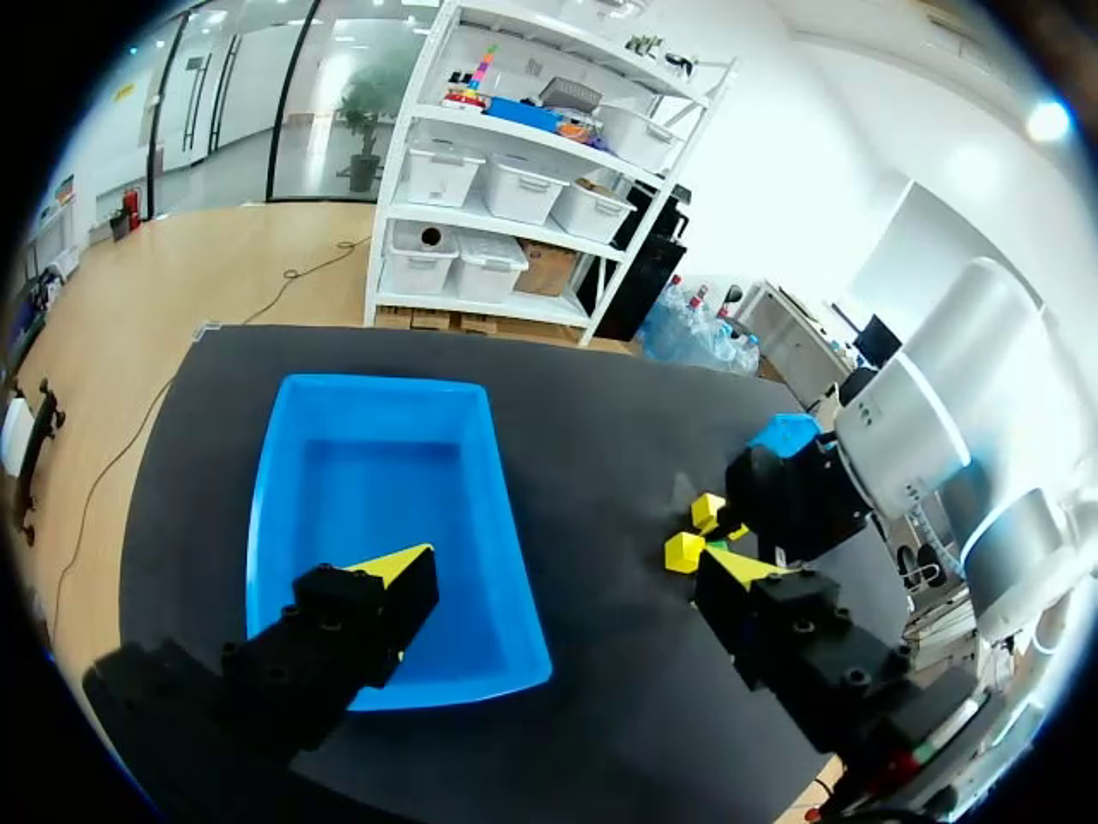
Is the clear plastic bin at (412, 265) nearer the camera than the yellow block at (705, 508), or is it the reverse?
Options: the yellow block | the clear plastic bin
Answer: the yellow block
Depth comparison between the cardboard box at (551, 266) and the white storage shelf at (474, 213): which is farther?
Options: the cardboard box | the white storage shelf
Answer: the cardboard box
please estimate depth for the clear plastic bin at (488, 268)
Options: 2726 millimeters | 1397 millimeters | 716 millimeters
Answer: 1397 millimeters
